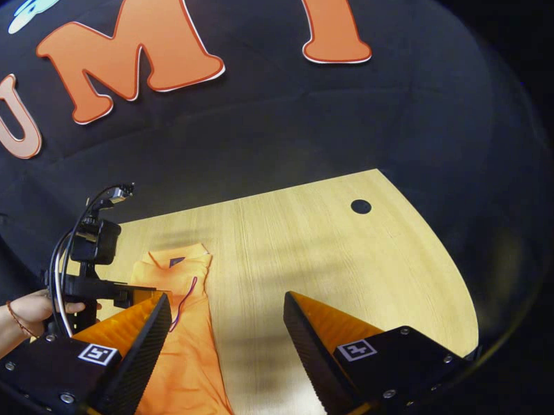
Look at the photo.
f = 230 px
How far away from the viewer does the spot at (41, 154) sit (inches)? Leave out the unit.
12.9
Find the distance between the spot at (394, 237) and the camera. Answer in inches. Leave out the unit.
16.9
Estimate depth: the spot at (141, 312). Answer in inches. Leave out the unit.
4.0
the depth at the spot at (196, 179) (inches)? Leave out the unit.
21.2
What's the camera depth reading for the spot at (63, 114) (inches)? Leave out the unit.
11.2
Checking: how far is the spot at (337, 317) from my camera right now (inches)? Leave out the unit.
4.4
How far is the spot at (196, 179) from the spot at (394, 237) (inches)? Leave out the unit.
19.5
